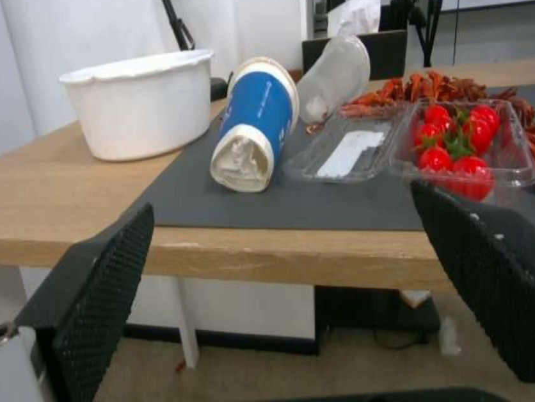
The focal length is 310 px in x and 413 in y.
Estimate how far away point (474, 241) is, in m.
0.086
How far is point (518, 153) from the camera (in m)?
0.247
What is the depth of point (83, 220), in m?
0.320
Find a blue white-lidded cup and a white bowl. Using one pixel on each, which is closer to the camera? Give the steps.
Blue white-lidded cup: pixel (262, 111), depth ~ 32.1 cm
White bowl: pixel (143, 108), depth ~ 41.0 cm
Compare the depths: 32.1 < 41.0
Answer: blue white-lidded cup
